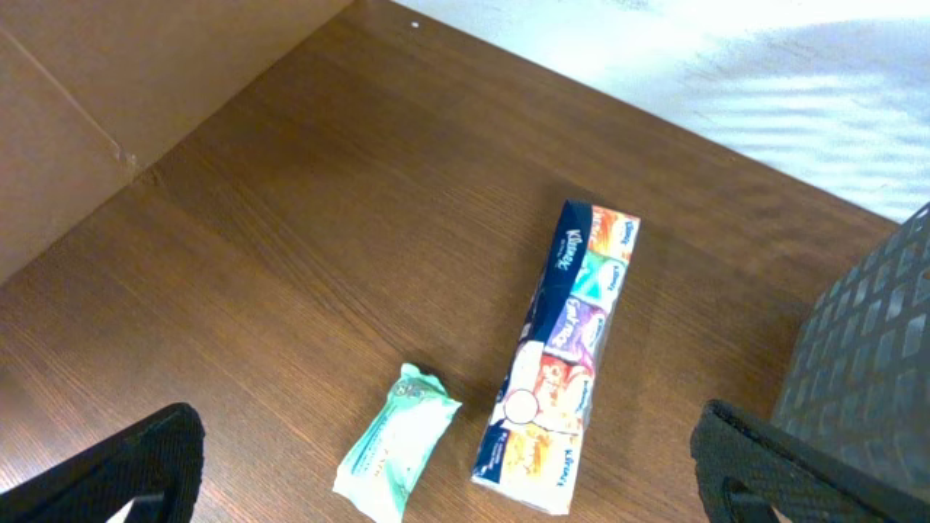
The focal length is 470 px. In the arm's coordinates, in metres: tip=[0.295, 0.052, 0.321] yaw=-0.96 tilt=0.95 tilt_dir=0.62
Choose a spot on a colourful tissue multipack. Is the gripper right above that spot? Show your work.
Colourful tissue multipack: at (534, 433)
Going straight down, the gripper lands at: (466, 496)
Error right in the picture ≈ 0.051 m
Error up in the picture ≈ 0.041 m
Picture right, in the arm's axes = (cos(yaw), sin(yaw)) = (cos(-0.96), sin(-0.96)) = (0.574, -0.819)
Picture up, in the arm's axes = (-sin(yaw), cos(yaw)) = (0.819, 0.574)
Move = error right × picture right + error up × picture up = 0.051 × (0.574, -0.819) + 0.041 × (0.819, 0.574) = (0.063, -0.018) m
New position = tip + move = (0.295, 0.052) + (0.063, -0.018) = (0.358, 0.034) m
Distance to move = √(0.063² + (-0.018)²) = 0.066 m
Lined up (within 0.02 m)? 0.066 ≥ 0.02, so no
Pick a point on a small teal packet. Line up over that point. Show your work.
Small teal packet: at (379, 471)
Going straight down, the gripper lands at: (466, 496)
Error right in the picture ≈ -0.066 m
Error up in the picture ≈ 0.014 m
Picture right, in the arm's axes = (cos(yaw), sin(yaw)) = (cos(-0.96), sin(-0.96)) = (0.574, -0.819)
Picture up, in the arm's axes = (-sin(yaw), cos(yaw)) = (0.819, 0.574)
Move = error right × picture right + error up × picture up = -0.066 × (0.574, -0.819) + 0.014 × (0.819, 0.574) = (-0.026, 0.062) m
New position = tip + move = (0.295, 0.052) + (-0.026, 0.062) = (0.269, 0.114) m
Distance to move = √((-0.026)² + 0.062²) = 0.067 m
Lined up to begin with (within 0.02 m)? 0.067 ≥ 0.02, so no
